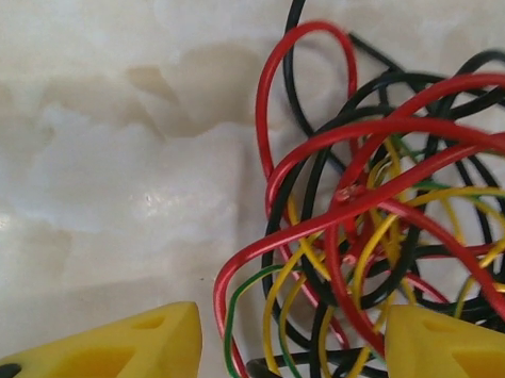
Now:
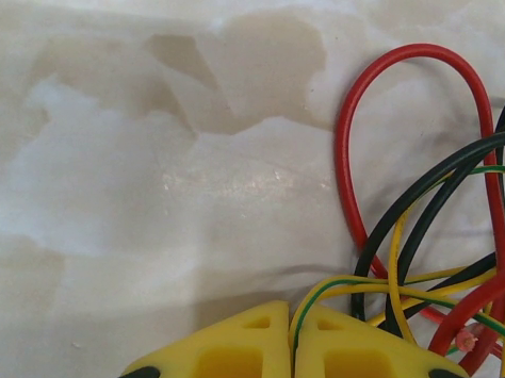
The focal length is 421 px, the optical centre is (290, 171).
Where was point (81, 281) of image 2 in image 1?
[86, 251]
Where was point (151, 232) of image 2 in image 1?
[136, 213]
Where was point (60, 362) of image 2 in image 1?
[74, 312]
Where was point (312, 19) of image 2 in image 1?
[250, 45]
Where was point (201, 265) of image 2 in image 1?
[176, 237]
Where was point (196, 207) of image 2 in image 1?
[169, 193]
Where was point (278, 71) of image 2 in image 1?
[225, 87]
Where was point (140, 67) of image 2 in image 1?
[119, 92]
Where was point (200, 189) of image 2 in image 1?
[171, 179]
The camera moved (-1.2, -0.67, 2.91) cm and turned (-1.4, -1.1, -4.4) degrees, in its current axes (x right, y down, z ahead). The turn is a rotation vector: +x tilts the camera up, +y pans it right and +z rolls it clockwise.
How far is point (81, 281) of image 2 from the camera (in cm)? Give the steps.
Match in image 1: (86, 251)
Lens distortion: small
Corrected for the turn = (86, 251) rotated by (1.4, 1.1, 4.4) degrees = (92, 224)
Shift in y = 224 - 281 = -57 px
Pixels from centre = 224 - 171 = 53 px
Depth = (focal length · move down - pixels from centre · move ahead) / shift = (421 · (-0.67) - 53 · 2.91) / (-57) = (-282.07 - 154.23) / (-57) = -436.3 / (-57) = 7.7 cm
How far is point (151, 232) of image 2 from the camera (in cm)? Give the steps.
Match in image 1: (136, 213)
Lens distortion: small
Corrected for the turn = (136, 213) rotated by (1.4, 1.1, 4.4) degrees = (143, 191)
Shift in y = 191 - 232 = -41 px
Pixels from centre = 191 - 171 = 20 px
Depth = (focal length · move down - pixels from centre · move ahead) / shift = (421 · (-0.67) - 20 · 2.91) / (-41) = (-282.07 - 58.2) / (-41) = -340.27 / (-41) = 8.3 cm
